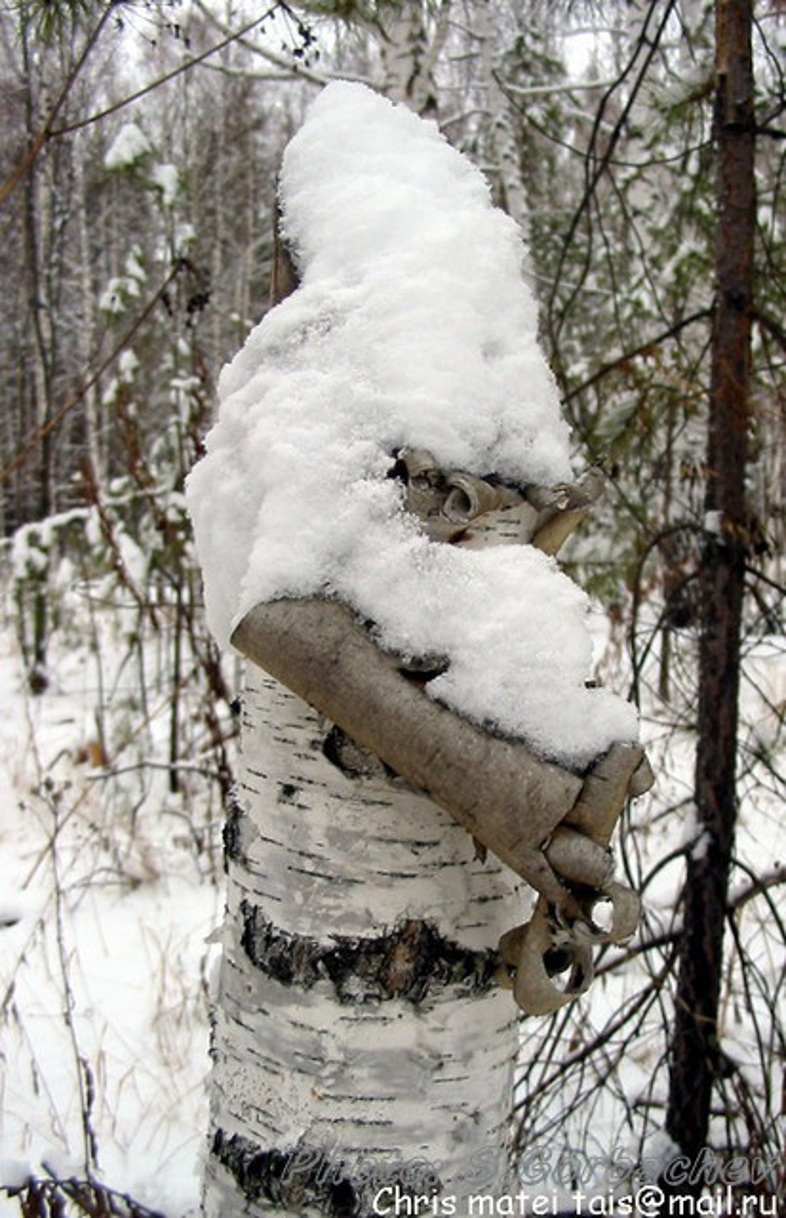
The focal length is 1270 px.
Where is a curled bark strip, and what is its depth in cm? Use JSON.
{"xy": [469, 783], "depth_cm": 75.8}
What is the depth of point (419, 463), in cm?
80.2
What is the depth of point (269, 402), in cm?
85.0
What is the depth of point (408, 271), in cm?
86.2
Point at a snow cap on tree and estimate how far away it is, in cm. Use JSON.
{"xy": [377, 396], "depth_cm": 82.4}
